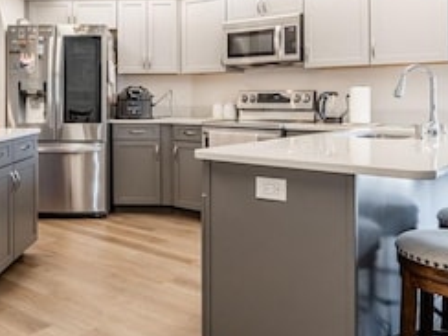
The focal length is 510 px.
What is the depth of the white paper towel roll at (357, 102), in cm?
425.4
